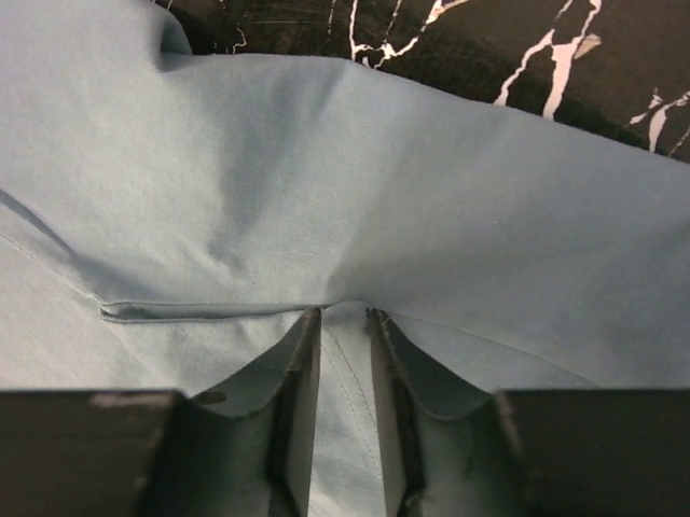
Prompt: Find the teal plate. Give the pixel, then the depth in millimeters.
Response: Not found.

Prompt: Find the shirt. Give the pixel, then the depth in millimeters.
Response: (356, 194), 145 mm

